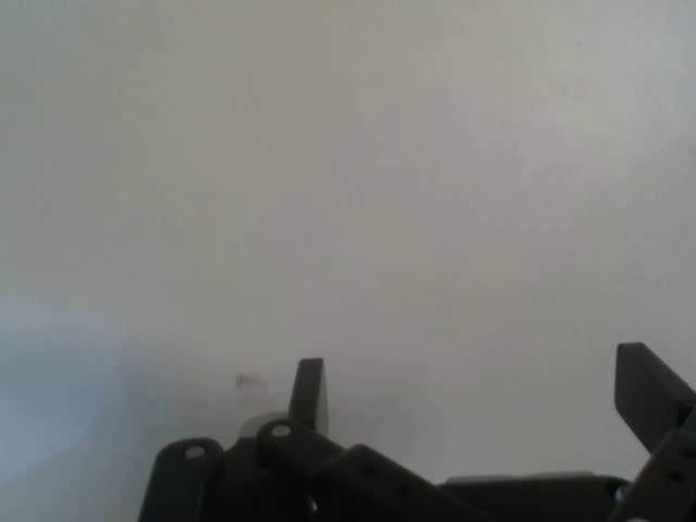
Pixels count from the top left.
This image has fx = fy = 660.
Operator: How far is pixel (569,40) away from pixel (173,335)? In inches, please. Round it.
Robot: Roughly 10 in in a straight line.
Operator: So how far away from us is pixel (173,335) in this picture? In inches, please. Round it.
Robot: That's 14 in.
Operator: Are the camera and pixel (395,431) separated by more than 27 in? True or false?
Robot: false
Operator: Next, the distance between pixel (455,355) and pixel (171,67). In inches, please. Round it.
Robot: Somewhere around 8 in.
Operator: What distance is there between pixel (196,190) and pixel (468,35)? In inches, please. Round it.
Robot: I get 6 in.
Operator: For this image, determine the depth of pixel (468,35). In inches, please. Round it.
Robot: Its depth is about 13 in.
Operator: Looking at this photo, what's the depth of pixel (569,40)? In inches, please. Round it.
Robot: 13 in.
